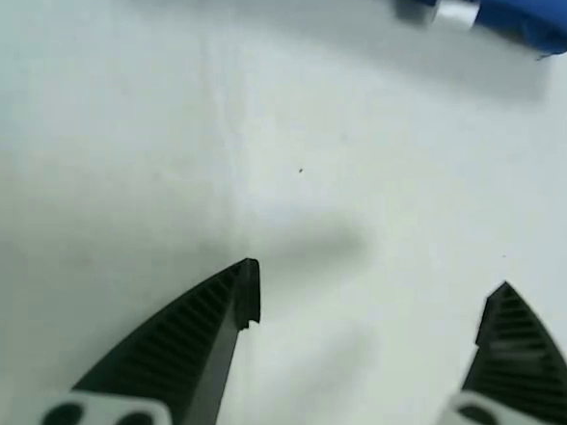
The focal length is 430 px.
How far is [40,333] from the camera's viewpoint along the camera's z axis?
115mm

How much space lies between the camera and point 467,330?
0.510 ft

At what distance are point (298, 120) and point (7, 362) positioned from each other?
10.4 cm

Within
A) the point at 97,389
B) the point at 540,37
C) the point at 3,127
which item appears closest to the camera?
the point at 97,389

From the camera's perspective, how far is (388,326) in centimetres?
14.6

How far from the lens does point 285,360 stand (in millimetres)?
136

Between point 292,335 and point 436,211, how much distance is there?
65 millimetres

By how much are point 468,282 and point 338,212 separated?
0.056 m

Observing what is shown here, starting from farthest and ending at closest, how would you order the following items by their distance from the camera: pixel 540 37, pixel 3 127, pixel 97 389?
pixel 540 37 > pixel 3 127 > pixel 97 389

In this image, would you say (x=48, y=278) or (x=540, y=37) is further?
(x=540, y=37)

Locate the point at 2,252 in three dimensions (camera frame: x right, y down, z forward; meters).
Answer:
(-0.072, 0.010, 0.112)

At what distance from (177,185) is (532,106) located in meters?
0.131

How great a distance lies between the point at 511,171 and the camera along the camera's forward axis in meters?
0.158

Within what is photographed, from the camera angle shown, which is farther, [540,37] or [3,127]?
[540,37]

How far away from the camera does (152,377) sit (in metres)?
0.084

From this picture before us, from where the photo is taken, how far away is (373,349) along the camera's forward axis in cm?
14.5

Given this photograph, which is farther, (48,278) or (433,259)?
(433,259)

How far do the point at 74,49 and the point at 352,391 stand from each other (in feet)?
0.431

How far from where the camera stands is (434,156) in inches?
5.86

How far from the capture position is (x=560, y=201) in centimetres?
16.5

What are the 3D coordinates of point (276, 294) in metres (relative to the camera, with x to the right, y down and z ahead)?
(-0.002, 0.025, 0.134)

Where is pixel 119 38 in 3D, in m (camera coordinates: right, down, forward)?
(-0.045, -0.048, 0.119)

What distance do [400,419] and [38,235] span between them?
0.417 feet
